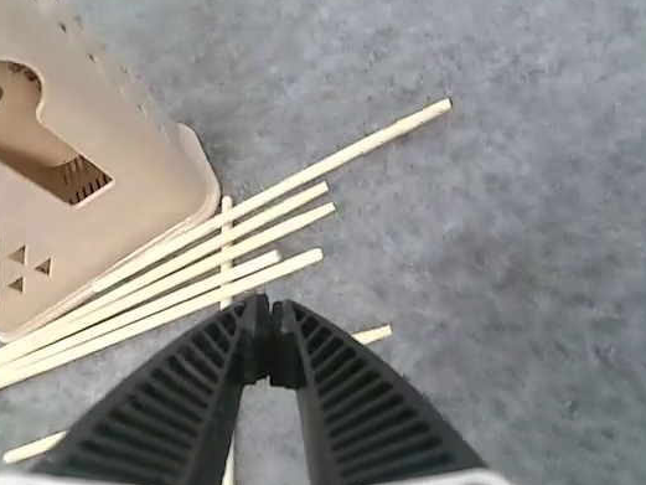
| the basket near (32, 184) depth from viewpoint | 21.7 cm. |
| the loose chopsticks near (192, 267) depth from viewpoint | 26.5 cm. |
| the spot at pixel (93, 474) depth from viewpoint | 7.9 cm. |
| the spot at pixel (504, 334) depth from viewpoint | 21.3 cm. |
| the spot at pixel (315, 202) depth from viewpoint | 26.4 cm. |
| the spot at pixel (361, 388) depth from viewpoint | 10.3 cm. |
